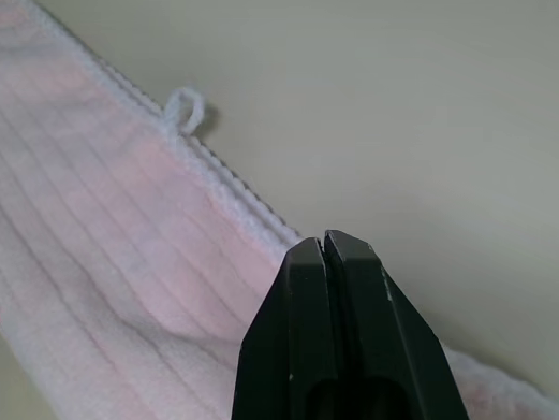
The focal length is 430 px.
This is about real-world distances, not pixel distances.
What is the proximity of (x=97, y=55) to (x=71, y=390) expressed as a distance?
22.7 centimetres

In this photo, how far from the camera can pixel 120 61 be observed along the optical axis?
0.289 m

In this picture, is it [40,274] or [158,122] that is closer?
[40,274]

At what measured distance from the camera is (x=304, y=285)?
71 millimetres

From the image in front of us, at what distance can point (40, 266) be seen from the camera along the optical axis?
191 mm

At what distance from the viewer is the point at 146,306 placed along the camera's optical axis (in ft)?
0.573

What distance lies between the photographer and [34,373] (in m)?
0.162

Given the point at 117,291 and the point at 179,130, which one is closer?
the point at 117,291

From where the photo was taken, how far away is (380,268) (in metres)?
0.073

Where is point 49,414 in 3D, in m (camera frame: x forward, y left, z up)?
(0.153, 0.085, -0.076)

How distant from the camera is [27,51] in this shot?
0.300 metres

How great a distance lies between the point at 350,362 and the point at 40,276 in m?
0.172

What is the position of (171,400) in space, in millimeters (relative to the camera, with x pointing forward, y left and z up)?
(154, 40, -70)

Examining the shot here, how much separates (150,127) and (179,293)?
0.373 feet

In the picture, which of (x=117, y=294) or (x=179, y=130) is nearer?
(x=117, y=294)

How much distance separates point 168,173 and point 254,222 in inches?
2.18

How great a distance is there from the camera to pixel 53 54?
29.6 cm

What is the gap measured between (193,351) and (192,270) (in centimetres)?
3.4

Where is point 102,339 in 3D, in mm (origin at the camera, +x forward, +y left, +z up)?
(169, 72, -53)

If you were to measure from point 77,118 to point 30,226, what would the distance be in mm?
76

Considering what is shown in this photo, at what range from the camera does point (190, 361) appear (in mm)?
161
